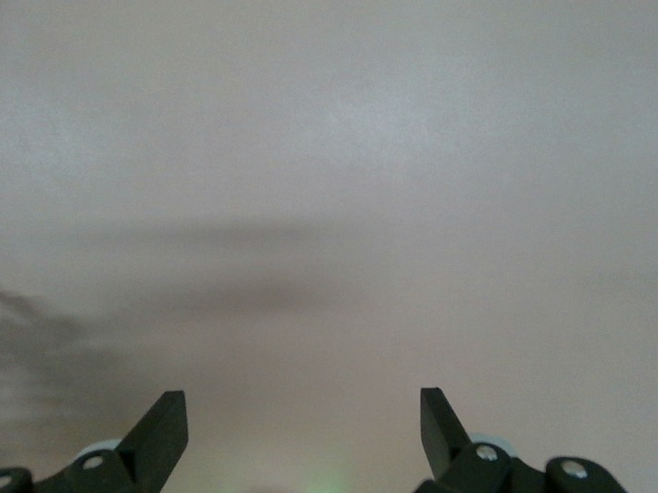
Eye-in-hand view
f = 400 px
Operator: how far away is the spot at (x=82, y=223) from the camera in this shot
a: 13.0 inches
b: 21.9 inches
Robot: b
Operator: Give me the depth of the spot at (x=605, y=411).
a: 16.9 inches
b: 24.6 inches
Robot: b
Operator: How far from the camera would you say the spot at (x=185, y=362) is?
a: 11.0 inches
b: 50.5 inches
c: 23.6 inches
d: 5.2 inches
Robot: c
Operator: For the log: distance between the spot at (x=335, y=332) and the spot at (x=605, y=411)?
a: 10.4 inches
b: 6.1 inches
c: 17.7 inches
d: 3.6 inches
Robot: c
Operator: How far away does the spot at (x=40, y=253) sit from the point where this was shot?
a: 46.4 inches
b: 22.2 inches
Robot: b
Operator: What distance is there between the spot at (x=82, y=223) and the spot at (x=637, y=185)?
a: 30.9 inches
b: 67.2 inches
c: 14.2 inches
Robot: a
